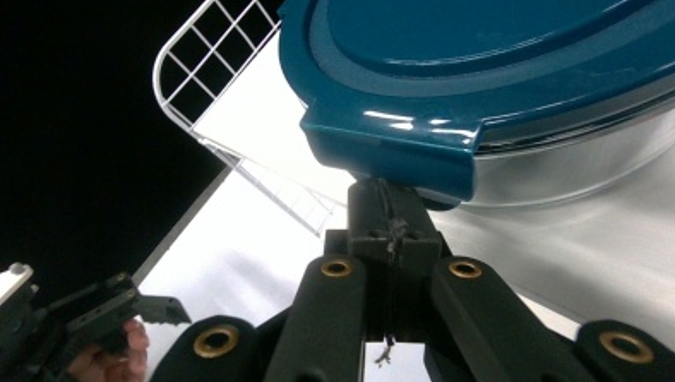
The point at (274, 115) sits 23.6 cm from the camera.
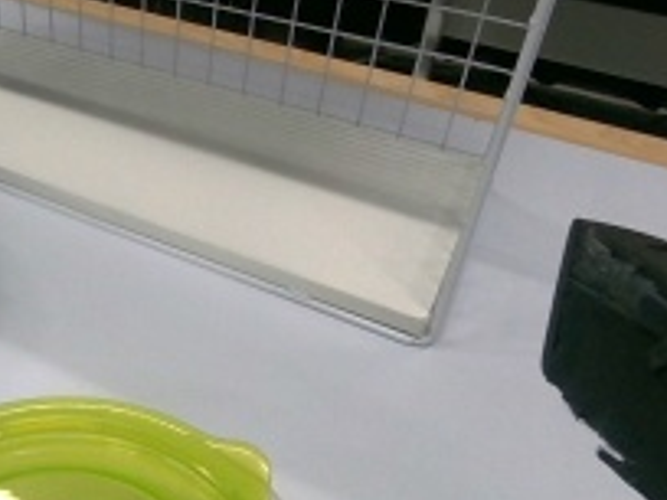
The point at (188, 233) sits 32.9 cm from the camera.
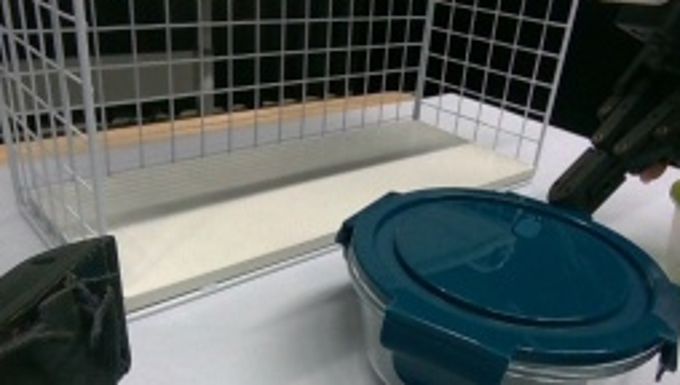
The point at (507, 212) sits 31.1 cm from the camera.
